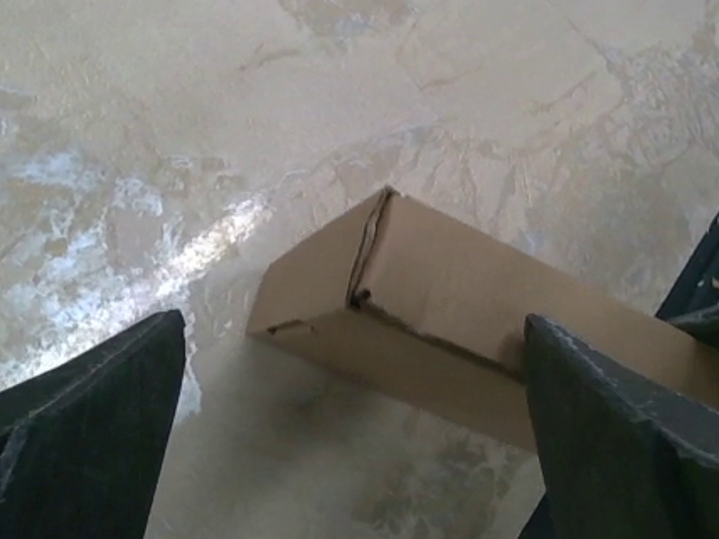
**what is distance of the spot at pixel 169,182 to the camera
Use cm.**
27.2 cm

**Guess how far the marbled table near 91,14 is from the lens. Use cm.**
28.1 cm

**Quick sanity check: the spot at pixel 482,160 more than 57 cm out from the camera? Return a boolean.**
false

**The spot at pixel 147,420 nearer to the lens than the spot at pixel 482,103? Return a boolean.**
true

